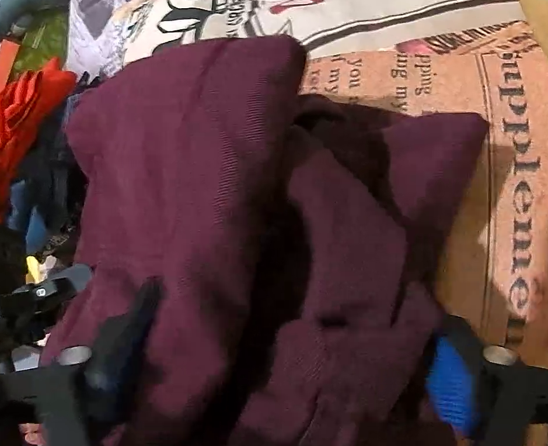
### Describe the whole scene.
A crumpled dark maroon cloth fills most of the view, lying on a surface printed with newspaper-style text. Dark gripper parts, blurry in places, show at the lower left and lower right edges. Some red-orange and dark material is visible at the upper left.

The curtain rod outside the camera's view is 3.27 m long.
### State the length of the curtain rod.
3.27 m

### Would you say pixel (515, 369) lies more than 5.3cm from where the camera is? Format: JSON
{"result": true}

### Which one is closer to the lens, the point near (516, 132) or pixel (342, 30), in this image? Format: JSON
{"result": "point near (516, 132)"}

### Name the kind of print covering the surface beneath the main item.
Newspaper-style printed text

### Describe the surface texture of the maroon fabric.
The fabric is plain and soft-looking, with rumpled folds and creases.

